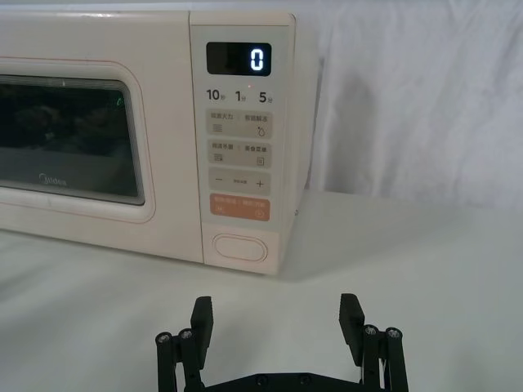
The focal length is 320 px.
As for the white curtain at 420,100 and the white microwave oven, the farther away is the white curtain.
